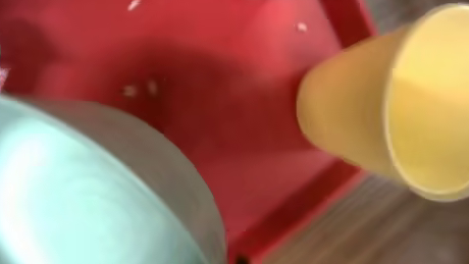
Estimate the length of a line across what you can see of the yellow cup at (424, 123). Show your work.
Physical span ≈ 7.5 cm
Edge pixels: (384, 35), (459, 200)
Apparent span = √((459 − 384)² + (200 − 35)²) = 181 px
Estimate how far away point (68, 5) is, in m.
0.157
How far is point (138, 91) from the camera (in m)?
0.173
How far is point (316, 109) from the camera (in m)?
0.175
